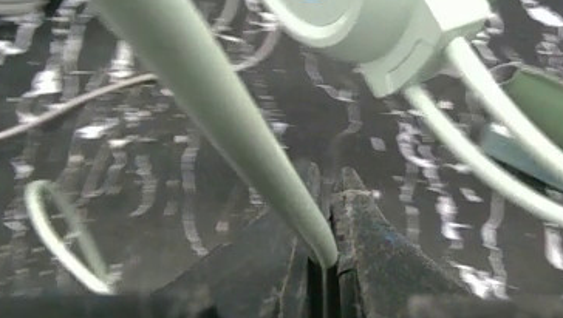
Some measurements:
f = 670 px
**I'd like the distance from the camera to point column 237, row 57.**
around 0.47 m

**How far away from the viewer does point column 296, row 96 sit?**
around 0.46 m

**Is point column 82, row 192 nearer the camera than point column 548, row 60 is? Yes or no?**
yes

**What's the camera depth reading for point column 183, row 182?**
around 0.43 m

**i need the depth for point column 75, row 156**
around 0.43 m

